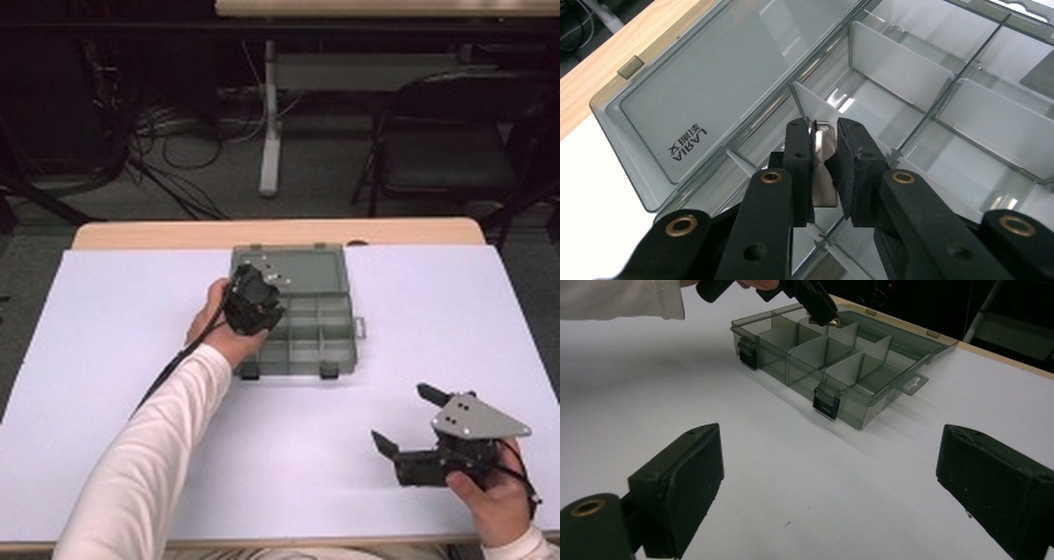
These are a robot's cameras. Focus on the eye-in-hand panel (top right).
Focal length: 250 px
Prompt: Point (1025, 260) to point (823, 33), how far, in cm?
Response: Approximately 17.0 centimetres

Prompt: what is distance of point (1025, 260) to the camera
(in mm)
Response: Approximately 49 millimetres

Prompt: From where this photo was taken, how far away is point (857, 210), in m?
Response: Approximately 0.081 metres

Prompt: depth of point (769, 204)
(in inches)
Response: Approximately 2.5 inches

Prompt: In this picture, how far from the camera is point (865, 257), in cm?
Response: Approximately 13.2 centimetres

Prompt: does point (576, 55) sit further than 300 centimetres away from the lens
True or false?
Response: False

